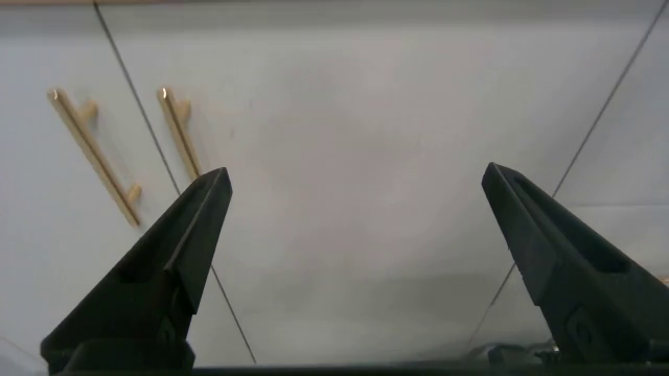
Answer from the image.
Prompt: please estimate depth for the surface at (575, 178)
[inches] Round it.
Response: 13 in

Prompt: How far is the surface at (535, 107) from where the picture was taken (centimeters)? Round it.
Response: 27 cm

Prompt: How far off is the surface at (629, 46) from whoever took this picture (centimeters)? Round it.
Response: 24 cm

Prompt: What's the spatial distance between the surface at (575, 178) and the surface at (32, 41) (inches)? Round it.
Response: 18 in

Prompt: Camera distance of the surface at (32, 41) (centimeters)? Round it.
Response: 21 cm

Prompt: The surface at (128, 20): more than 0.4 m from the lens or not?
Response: nope

